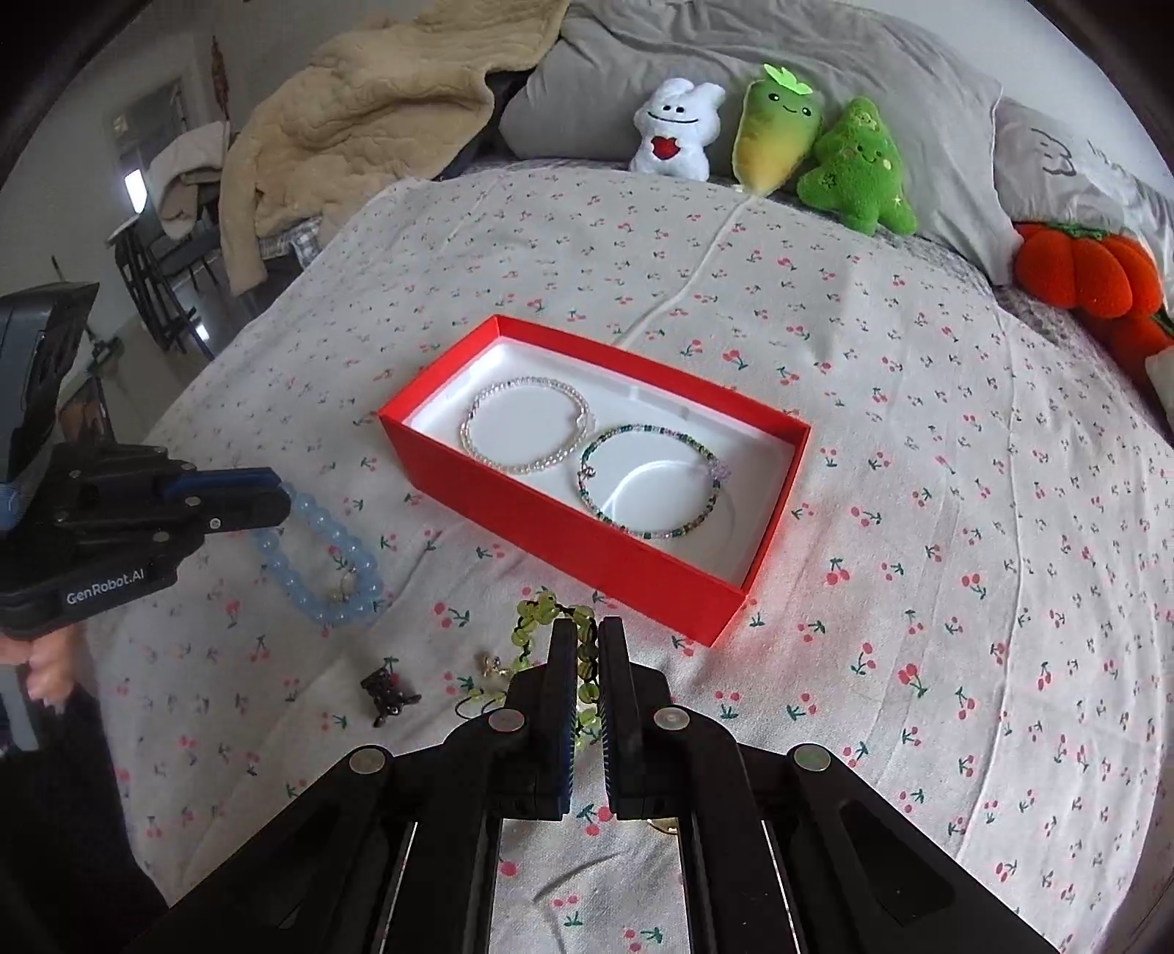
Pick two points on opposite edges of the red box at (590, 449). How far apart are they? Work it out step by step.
Actual span ≈ 10.7 cm
Edges: (536, 555), (639, 356)
Span in pixels = √((639 − 536)² + (555 − 356)²) = 224 px
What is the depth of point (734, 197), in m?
0.375
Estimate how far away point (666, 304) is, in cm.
31.5
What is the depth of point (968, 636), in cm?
16.6
